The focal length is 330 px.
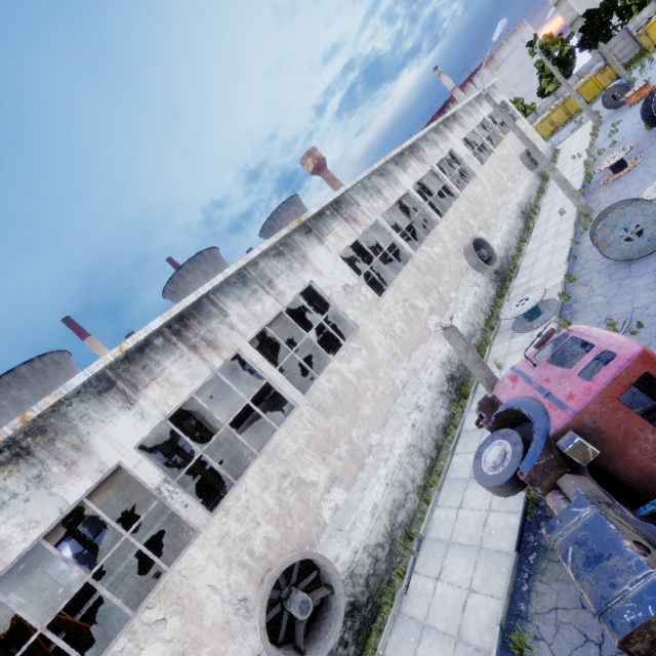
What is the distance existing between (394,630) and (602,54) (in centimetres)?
6543

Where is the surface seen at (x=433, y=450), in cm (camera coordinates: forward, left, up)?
(1227, -393, -458)

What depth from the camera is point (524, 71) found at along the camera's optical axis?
6962cm

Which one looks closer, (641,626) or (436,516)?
(641,626)

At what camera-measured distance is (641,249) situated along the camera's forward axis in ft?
38.7

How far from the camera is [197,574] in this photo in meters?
7.62

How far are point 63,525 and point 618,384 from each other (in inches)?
976

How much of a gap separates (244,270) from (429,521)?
33.3 ft

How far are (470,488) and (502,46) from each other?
305ft

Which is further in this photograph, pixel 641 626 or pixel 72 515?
pixel 72 515

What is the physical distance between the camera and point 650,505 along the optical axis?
4961mm

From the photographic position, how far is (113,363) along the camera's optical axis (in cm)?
831

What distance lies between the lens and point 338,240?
1415 cm

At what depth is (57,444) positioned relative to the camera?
7.33m

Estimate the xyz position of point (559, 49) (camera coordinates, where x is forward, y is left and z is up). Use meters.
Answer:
(46.56, -32.81, 39.51)

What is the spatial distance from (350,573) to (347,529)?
1.07 meters

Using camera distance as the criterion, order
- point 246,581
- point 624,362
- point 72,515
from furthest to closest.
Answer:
point 72,515
point 246,581
point 624,362

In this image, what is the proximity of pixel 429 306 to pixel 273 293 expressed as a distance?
25.4ft

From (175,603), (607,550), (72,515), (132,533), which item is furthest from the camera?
(132,533)

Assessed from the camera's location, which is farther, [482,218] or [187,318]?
[482,218]

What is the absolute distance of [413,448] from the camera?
39.0ft

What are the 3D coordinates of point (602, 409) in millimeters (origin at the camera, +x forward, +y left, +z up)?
(5355, -4477, -1330)

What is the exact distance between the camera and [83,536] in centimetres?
2016
